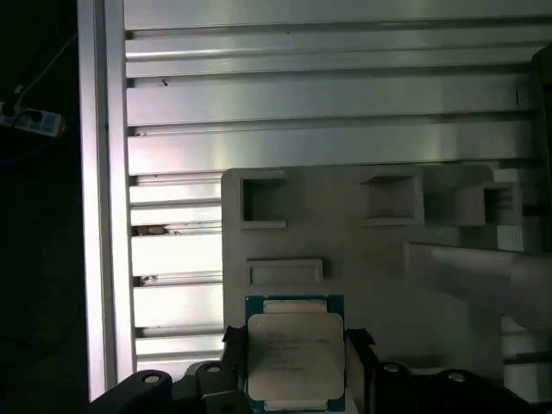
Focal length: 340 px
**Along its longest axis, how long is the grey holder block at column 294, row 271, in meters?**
0.055

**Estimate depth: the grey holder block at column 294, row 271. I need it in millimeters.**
252

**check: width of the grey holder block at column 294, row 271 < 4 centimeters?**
Yes.

